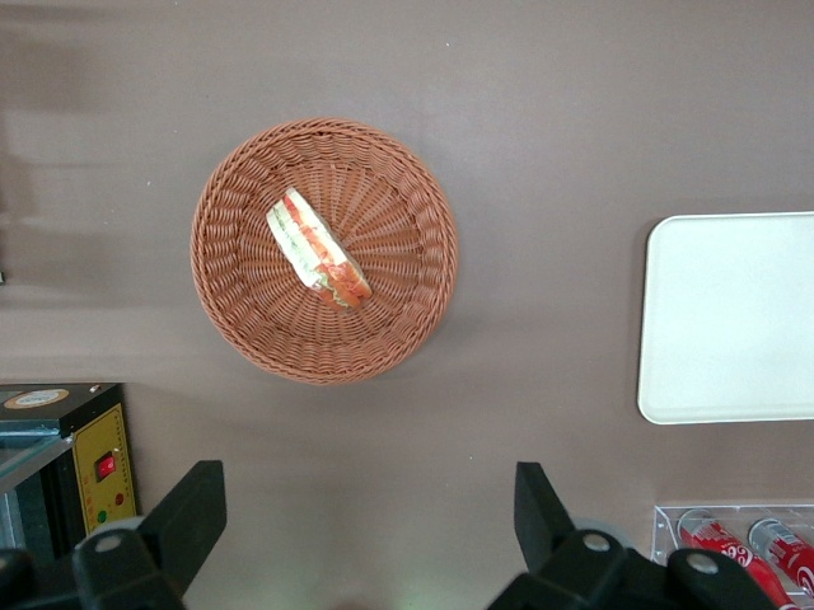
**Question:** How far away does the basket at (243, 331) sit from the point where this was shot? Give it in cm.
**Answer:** About 57.1 cm from the camera.

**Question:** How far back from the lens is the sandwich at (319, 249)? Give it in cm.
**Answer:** I'd estimate 48.2 cm.

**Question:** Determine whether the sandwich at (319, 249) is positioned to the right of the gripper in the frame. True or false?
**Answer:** False.

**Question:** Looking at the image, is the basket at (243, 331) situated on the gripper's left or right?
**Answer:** Left, no doubt.

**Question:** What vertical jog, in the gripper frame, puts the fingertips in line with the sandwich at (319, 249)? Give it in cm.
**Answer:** That's 5.9 cm up, gripper frame.

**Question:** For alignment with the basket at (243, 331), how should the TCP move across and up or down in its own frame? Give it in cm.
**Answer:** Move the gripper 17.9 cm left and 3.8 cm down.

